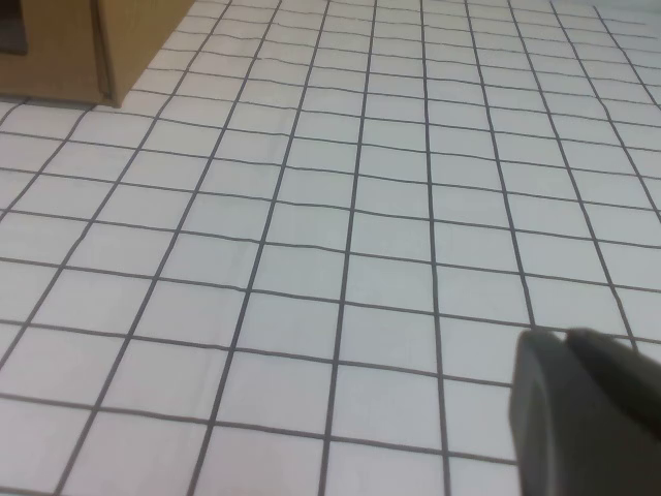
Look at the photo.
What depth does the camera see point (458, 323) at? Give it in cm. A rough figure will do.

31

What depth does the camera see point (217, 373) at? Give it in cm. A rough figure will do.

27

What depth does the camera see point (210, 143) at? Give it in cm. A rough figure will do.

42

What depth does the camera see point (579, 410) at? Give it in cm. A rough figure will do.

8

